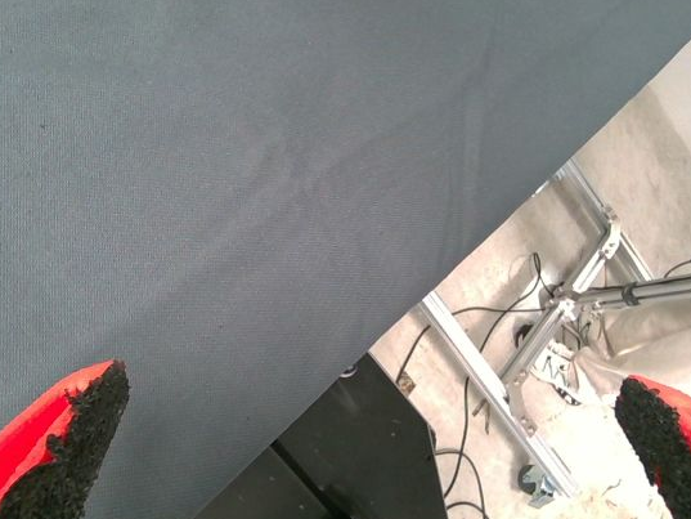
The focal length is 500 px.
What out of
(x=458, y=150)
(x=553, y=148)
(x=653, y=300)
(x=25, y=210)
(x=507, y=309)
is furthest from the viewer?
(x=507, y=309)

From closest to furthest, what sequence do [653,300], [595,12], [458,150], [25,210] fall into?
[25,210], [458,150], [595,12], [653,300]

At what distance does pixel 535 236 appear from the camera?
1.378 m

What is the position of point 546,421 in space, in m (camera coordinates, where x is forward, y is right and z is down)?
(1.261, 0.503, 0.407)

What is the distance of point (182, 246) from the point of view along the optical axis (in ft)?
0.550

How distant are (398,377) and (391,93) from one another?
36.93 inches

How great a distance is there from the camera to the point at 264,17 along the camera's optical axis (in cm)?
20.0

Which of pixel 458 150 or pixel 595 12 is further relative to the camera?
pixel 595 12

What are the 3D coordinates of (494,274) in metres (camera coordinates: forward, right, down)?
(1.288, 0.379, 0.040)

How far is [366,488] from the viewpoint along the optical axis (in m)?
0.769

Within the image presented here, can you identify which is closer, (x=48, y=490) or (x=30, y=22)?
(x=48, y=490)

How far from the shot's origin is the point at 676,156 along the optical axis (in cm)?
175.9

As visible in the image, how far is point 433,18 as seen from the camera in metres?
0.245

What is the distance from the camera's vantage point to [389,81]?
224mm

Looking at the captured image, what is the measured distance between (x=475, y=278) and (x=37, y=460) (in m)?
1.245

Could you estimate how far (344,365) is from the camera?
0.617 ft

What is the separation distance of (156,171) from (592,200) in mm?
1409

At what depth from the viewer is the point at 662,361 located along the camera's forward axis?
1.086m

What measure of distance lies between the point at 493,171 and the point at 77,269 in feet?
0.609

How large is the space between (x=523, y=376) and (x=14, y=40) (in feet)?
3.806

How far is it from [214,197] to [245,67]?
0.180ft

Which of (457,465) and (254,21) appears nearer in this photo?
(254,21)

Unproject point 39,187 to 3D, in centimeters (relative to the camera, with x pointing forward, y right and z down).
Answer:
(15.1, -9.5, -2.2)
